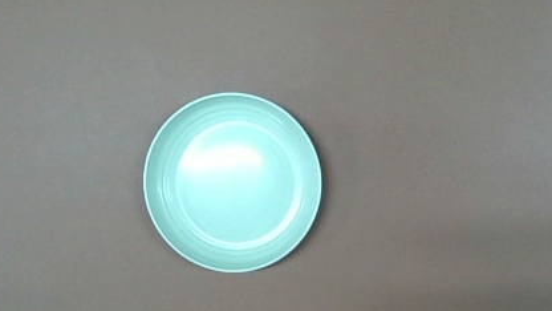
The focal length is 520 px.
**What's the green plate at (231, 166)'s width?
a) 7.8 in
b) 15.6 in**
a

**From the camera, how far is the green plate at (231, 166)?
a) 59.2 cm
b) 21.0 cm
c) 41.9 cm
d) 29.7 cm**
a

